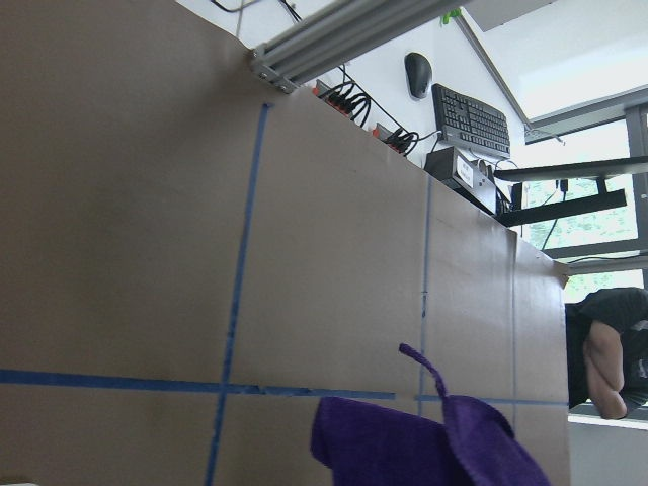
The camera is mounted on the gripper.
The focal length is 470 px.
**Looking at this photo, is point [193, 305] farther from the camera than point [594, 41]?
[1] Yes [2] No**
[2] No

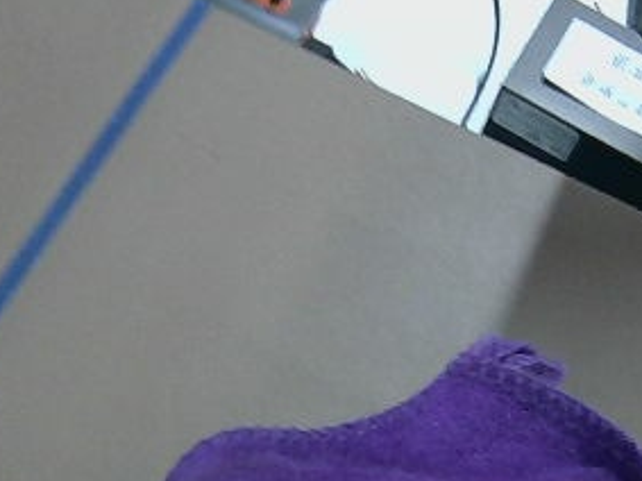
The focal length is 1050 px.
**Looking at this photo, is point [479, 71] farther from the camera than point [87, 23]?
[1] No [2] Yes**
[2] Yes

